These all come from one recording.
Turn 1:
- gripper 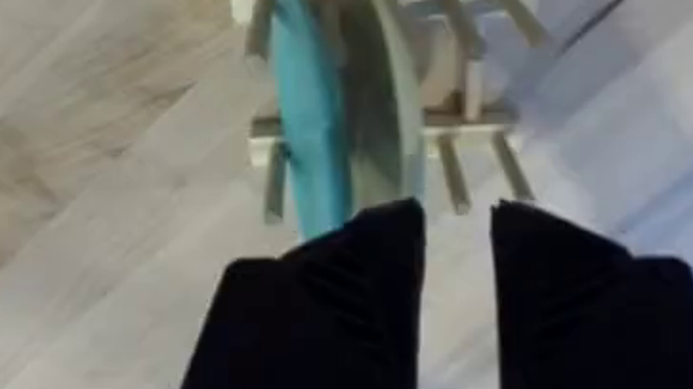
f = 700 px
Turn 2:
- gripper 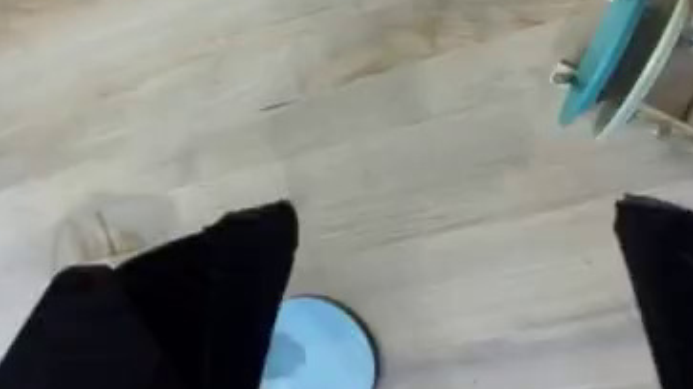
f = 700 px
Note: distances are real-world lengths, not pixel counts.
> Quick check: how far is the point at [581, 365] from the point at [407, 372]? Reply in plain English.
Estimated: 14.6 cm.
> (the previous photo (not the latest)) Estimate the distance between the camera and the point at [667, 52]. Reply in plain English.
Somewhere near 31.7 cm.
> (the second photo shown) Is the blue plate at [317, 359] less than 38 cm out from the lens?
No.
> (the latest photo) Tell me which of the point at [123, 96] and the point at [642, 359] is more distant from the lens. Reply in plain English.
That's the point at [123, 96].
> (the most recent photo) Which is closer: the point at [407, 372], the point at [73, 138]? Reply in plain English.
The point at [407, 372] is closest.
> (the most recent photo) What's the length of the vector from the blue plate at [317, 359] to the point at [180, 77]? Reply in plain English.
Just about 27.4 cm.
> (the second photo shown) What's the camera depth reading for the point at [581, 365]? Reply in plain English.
Depth: 52.7 cm.
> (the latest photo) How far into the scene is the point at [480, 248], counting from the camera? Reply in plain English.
54.4 cm.
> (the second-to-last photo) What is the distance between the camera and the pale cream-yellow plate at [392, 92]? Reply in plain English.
The camera is 22.2 cm from the pale cream-yellow plate at [392, 92].
